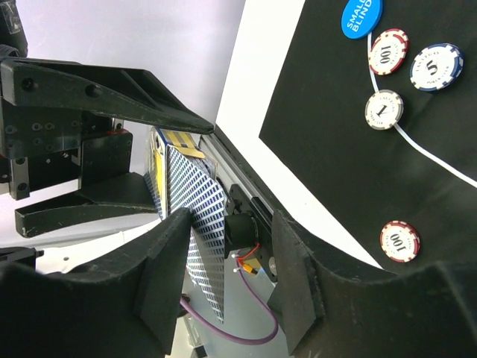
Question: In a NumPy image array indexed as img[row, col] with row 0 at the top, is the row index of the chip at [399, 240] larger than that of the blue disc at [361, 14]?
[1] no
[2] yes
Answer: 2

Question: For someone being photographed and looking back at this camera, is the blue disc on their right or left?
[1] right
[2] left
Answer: 2

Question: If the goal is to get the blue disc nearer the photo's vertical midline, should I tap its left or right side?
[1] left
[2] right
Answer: 2

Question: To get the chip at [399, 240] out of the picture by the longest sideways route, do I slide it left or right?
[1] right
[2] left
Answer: 2

